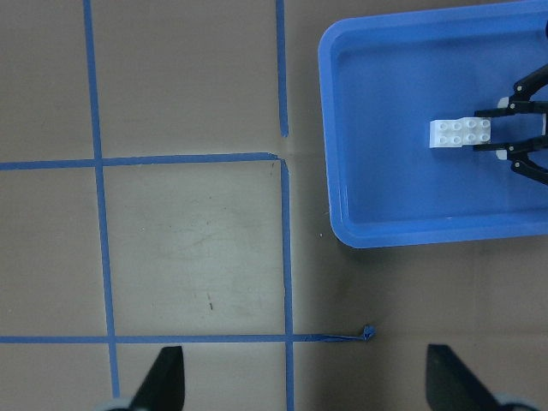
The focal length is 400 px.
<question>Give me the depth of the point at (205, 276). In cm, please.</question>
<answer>52.2 centimeters</answer>
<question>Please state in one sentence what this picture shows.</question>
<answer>A black gripper reaches toward a white studded toy brick in a blue plastic tray, which rests on a greyish-brown surface marked with blue lines.</answer>
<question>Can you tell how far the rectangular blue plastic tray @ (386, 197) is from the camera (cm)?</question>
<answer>49.8 centimeters</answer>
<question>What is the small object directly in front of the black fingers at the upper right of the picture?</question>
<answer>A white studded toy brick</answer>
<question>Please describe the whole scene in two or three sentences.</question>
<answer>A greyish-brown surface is divided by blue lines into a grid, and one line ends in a twisted, bunched tip near the bottom. At the upper right is a blue plastic tray containing a white studded brick, with black gripper fingers reaching in from the right edge. Two dark, blurred shapes intrude at the bottom edge of the view.</answer>
